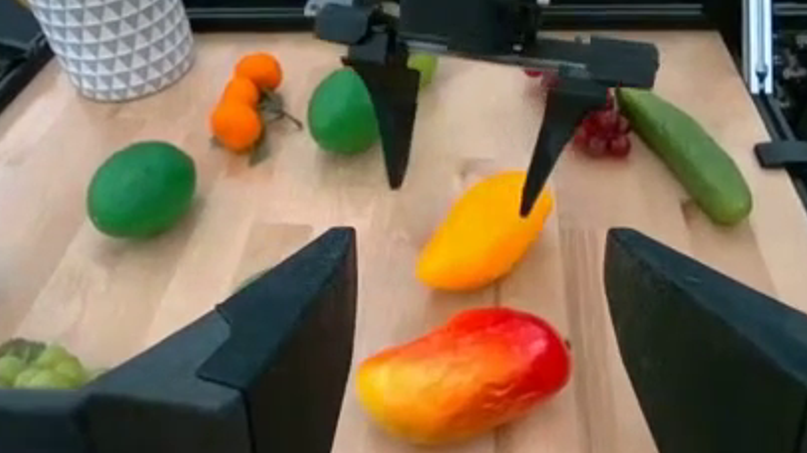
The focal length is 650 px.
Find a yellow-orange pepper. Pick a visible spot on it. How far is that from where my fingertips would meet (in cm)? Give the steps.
Where the fingertips would meet: pixel (480, 262), depth ~ 11.0 cm
Yellow-orange pepper: pixel (485, 233), depth ~ 42.0 cm
Forward = object depth - fingertip depth = 42.0 - 11.0 = 31.0 cm
Right of the fingertips ~ 3.3 cm
Down from the fingertips ~ 3.6 cm
Distance = sqrt(forward**2 + right**2 + down**2) = sqrt(31.0**2 + 3.3**2 + 3.6**2) = 31.4 cm
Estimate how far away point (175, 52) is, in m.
0.643
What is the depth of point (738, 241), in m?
0.459
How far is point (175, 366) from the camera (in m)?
0.061
